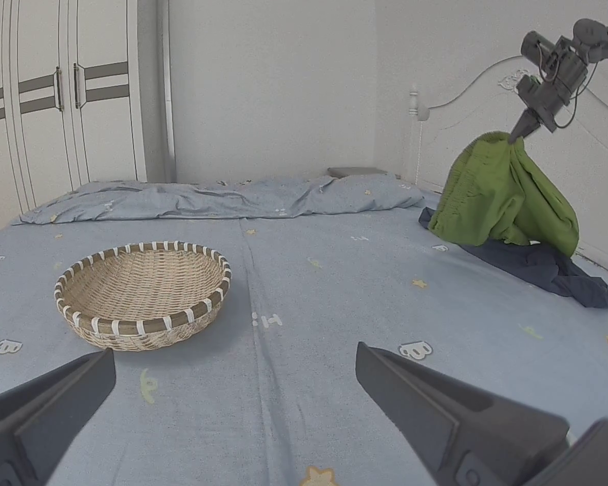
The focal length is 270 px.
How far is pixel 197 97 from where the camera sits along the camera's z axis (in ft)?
5.024

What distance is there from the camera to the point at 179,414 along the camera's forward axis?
0.242 metres

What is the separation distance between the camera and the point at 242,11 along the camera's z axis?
138.9cm

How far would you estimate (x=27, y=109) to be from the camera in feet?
2.615

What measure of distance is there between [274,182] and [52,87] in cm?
127.1

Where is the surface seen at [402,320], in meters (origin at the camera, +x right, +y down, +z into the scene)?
(0.167, 0.128, 0.442)

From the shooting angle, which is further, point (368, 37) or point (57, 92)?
point (368, 37)

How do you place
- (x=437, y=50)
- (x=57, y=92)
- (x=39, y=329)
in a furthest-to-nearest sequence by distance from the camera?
1. (x=437, y=50)
2. (x=57, y=92)
3. (x=39, y=329)

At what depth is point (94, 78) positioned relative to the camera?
893mm

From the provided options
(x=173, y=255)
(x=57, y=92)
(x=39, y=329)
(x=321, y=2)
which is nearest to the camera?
(x=39, y=329)

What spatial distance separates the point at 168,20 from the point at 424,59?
1627 millimetres

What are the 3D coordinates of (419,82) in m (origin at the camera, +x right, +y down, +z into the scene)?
(0.730, -0.915, 1.412)

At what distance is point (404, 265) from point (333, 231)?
244 mm

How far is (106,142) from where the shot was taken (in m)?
1.042

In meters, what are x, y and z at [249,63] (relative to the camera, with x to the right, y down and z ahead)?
(-0.317, -1.222, 1.554)

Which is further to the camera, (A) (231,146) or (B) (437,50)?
(A) (231,146)

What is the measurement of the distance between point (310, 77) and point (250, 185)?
118.1cm

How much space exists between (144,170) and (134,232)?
693 mm

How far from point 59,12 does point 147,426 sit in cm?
177.0

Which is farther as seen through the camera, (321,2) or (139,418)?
(321,2)

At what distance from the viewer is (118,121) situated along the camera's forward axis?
1.027 metres

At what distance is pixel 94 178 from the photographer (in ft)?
3.583

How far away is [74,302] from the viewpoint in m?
0.313
